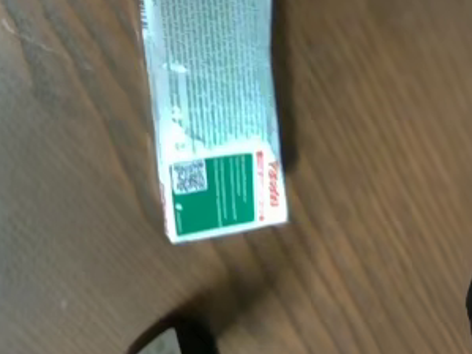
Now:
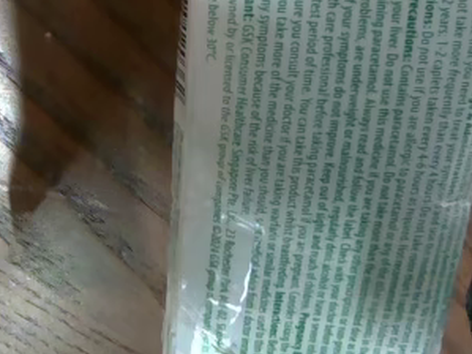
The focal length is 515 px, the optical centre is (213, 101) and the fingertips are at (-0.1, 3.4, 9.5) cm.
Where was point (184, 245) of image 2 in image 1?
[157, 87]
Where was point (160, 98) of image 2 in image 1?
[132, 17]
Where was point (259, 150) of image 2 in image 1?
[180, 36]
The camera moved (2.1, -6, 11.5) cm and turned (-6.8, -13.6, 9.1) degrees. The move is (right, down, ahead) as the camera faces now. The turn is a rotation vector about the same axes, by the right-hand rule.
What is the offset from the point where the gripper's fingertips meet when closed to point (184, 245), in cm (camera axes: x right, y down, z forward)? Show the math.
In image 1: (157, 87)
Lens distortion: small
With the camera's turn undone = (157, 87) rotated by (6.8, 13.6, -9.1) degrees = (273, 25)
Shift in y = 25 − 245 = -220 px
Pixels from centre = 25 − 101 = -76 px
Depth = (focal length × move down − pixels from centre × move ahead) / shift = (515 × (-6) − (-76) × 11.5) / (-220) = (-3090 − (-874)) / (-220) = -2216 / (-220) = 10.1 cm
Right of the camera = (x − centre x) × depth / focal length = (184 − 213) × 10.1 / 515 = -0.6 cm
Down from the camera = (y − centre y) × depth / focal length = (245 − 101) × 10.1 / 515 = 2.8 cm
Offset = (right, down, depth) − fingertips = (-0.6, 2.8, 10.1) − (-0.1, 3.4, 9.5) = (-0.5, -0.6, 0.6) cm
Between the fingers? maybe
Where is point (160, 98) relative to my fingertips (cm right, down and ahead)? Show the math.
In image 1: (132, 17)
Lens distortion: small
With the camera's turn undone = (132, 17) rotated by (6.8, 13.6, -9.1) degrees = (237, -41)
Shift in y = -41 − 98 = -139 px
Pixels from centre = -41 − 101 = -142 px
Depth = (focal length × move down − pixels from centre × move ahead) / shift = (515 × (-6) − (-142) × 11.5) / (-139) = (-3090 − (-1633)) / (-139) = -1457 / (-139) = 10.5 cm
Right of the camera = (x − centre x) × depth / focal length = (160 − 213) × 10.5 / 515 = -1.1 cm
Down from the camera = (y − centre y) × depth / focal length = (98 − 101) × 10.5 / 515 = -0.1 cm
Offset = (right, down, depth) − fingertips = (-1.1, -0.1, 10.5) − (-0.1, 3.4, 9.5) = (-1.0, -3.5, 1.0) cm
Between the fingers? no
